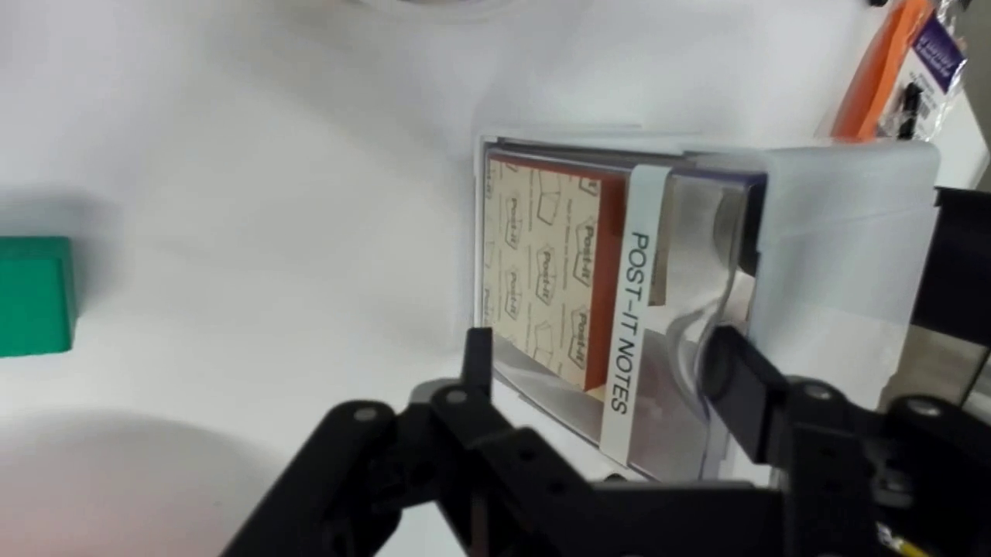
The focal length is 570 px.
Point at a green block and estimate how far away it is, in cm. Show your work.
Location: (35, 295)
Endpoints: (38, 236), (38, 354)
Size in the image = 354 - 236 = 118 px
Actual size ≈ 3.7 cm
Distance from the camera = focal length × actual size / size in the image = 570 × 3.7 / 118 = 17.9 cm
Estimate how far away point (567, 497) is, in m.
0.09
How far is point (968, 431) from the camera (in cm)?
10.8
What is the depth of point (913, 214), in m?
0.21
